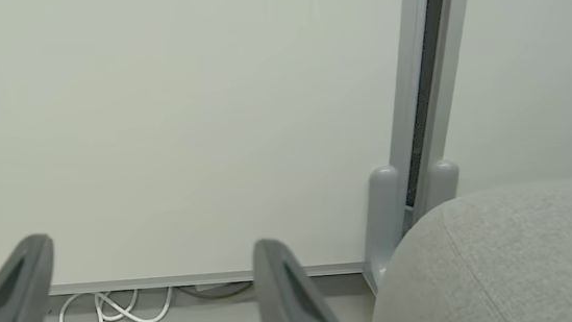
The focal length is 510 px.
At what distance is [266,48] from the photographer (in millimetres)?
688

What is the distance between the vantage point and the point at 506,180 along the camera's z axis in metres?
0.823

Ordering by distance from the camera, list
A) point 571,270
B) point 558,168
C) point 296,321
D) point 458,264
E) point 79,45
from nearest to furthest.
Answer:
point 296,321 → point 571,270 → point 458,264 → point 79,45 → point 558,168

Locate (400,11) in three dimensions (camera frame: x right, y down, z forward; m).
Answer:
(0.133, -0.179, 0.699)

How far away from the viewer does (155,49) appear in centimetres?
66.3

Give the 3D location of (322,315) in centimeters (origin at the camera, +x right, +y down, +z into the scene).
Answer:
(0.6, 2.5, 8.5)

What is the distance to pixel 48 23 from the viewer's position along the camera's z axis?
2.057ft

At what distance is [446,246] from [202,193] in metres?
0.402

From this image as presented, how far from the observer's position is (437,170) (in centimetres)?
79.4

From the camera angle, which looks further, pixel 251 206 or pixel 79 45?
pixel 251 206

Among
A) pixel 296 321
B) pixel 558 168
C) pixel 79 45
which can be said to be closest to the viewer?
pixel 296 321

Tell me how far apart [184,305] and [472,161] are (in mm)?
496

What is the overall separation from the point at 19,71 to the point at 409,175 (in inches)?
22.59

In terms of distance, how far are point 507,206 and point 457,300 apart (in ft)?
0.348

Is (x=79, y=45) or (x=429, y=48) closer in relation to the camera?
(x=79, y=45)

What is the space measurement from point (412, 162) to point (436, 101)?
0.096m

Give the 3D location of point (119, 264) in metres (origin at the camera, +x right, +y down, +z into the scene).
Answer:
(-0.266, 0.165, 0.783)

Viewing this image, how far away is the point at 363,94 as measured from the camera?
0.734m

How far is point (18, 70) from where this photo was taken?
25.25 inches

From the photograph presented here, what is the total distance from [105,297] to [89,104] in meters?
0.365

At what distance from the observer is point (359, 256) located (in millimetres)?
840

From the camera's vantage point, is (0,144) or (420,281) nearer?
(420,281)

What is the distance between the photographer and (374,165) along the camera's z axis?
77.9cm
